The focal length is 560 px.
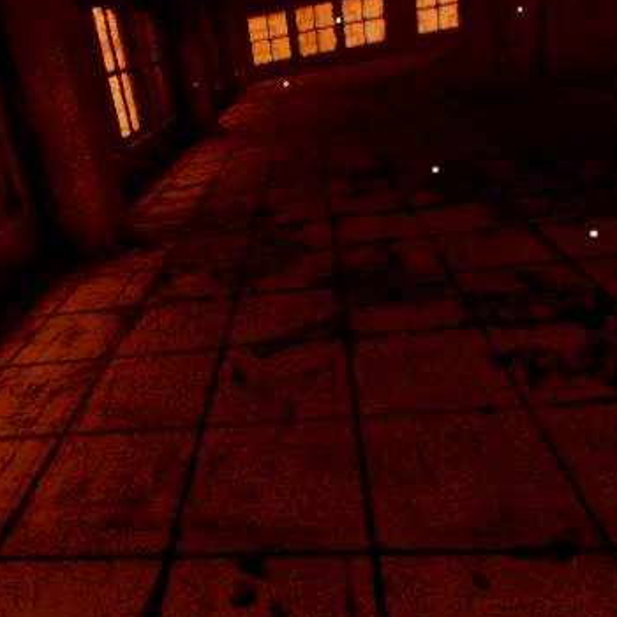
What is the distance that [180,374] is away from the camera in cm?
244

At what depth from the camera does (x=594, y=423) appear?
1.96 metres

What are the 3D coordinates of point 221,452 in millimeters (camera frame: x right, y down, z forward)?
(-312, 483, 1977)

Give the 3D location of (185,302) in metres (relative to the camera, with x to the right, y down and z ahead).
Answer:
(-0.69, -0.04, 3.09)

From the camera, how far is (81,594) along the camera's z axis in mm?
1522

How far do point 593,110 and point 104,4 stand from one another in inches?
204

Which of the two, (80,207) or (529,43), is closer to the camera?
(80,207)

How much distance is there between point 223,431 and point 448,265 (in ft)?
5.32

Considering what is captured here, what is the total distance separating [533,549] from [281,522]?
0.64 metres

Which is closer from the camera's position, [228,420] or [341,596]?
[341,596]

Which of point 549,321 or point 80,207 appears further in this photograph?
point 80,207

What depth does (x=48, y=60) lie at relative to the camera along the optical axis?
10.9ft

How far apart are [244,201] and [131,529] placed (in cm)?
348

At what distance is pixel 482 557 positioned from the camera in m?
1.56

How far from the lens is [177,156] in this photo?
722cm

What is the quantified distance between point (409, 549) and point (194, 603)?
566 millimetres

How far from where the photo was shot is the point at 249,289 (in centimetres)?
314

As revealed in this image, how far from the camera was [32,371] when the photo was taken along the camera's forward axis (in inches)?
102

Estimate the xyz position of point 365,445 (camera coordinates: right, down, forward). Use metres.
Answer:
(0.17, 0.43, 1.95)

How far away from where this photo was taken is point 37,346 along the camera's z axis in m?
2.82

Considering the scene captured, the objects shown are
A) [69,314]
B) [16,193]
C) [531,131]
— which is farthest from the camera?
[531,131]

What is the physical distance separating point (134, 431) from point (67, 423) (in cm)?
31

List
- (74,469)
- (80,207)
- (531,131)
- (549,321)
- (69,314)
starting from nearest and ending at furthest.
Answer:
(74,469) < (549,321) < (69,314) < (80,207) < (531,131)
